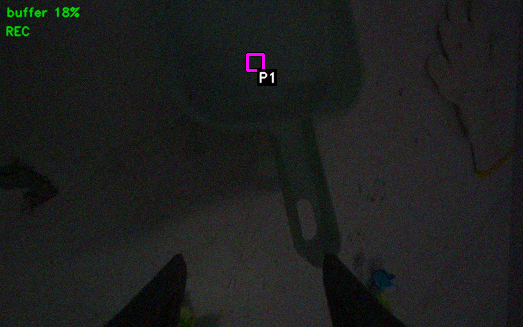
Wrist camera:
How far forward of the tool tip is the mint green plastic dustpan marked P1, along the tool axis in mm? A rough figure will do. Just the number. 90
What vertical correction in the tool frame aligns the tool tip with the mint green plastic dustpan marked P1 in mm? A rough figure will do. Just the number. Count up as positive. 88
